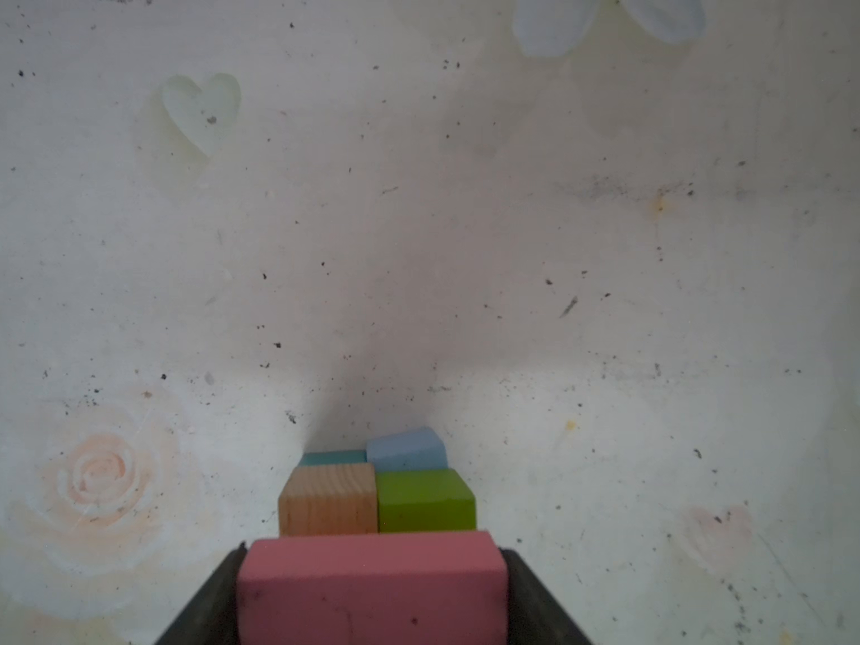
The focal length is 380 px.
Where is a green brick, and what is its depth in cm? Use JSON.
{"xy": [423, 498], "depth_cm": 11.4}
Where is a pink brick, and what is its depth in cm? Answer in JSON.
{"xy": [397, 601], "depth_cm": 8.4}
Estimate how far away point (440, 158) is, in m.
0.168
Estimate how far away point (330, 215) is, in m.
0.167
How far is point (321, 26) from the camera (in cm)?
16.5
